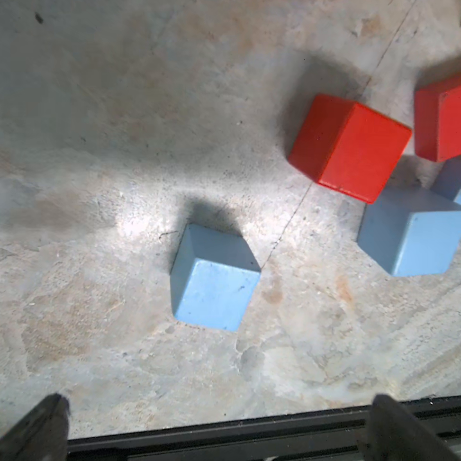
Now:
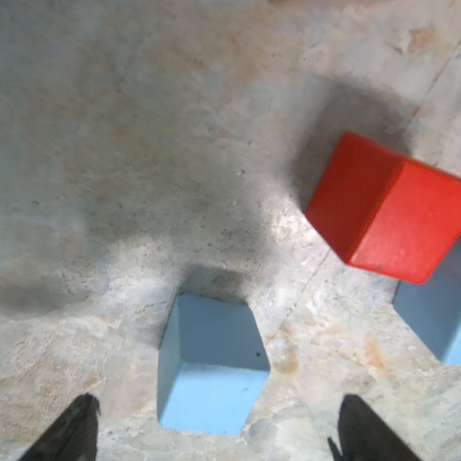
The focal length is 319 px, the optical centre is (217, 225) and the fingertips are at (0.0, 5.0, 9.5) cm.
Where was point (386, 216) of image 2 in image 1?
[343, 145]
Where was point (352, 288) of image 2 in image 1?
[324, 226]
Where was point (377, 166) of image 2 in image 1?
[337, 110]
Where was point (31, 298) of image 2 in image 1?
[71, 222]
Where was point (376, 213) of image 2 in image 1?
[336, 144]
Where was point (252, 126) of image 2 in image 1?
[248, 86]
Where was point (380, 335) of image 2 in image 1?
[348, 271]
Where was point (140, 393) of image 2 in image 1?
[153, 316]
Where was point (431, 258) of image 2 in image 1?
[378, 180]
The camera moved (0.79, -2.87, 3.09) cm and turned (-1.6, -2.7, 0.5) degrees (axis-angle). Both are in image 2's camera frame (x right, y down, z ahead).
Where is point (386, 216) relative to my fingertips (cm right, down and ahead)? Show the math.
In image 1: (343, 145)
Lens distortion: small, but non-square pixels can throw off triangulation
Depth ≈ 8.1 cm
Right of the camera = (x - centre x) × depth / focal length = (386 - 217) × 8.1 / 319 = 4.3 cm
Down from the camera = (y - centre y) × depth / focal length = (216 - 225) × 8.1 / 319 = -0.2 cm
From the fingertips = (right, down, depth) - fingertips = (4.3, -0.2, 8.1) - (0.0, 5.0, 9.5) = (4.3, -5.2, -1.4) cm
Between the fingers? no
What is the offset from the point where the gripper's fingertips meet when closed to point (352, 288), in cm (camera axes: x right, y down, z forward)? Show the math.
In image 1: (324, 226)
Lens distortion: small
With the camera's turn undone = (324, 226) rotated by (1.6, 2.7, -0.5) degrees = (341, 216)
Parallax in y = 216 - 288 = -72 px
Pixels from centre = 216 - 225 = -9 px
Depth = (focal length × move down - pixels from centre × move ahead) / parallax = (319 × (-2.87) - (-9) × 3.09) / (-72) = (-915.53 - (-27.81)) / (-72) = -887.72 / (-72) = 12.3 cm
Right of the camera = (x - centre x) × depth / focal length = (352 - 217) × 12.3 / 319 = 5.2 cm
Down from the camera = (y - centre y) × depth / focal length = (288 - 225) × 12.3 / 319 = 2.4 cm
From the fingertips = (right, down, depth) - fingertips = (5.2, 2.4, 12.3) - (0.0, 5.0, 9.5) = (5.2, -2.6, 2.8) cm
Between the fingers? no
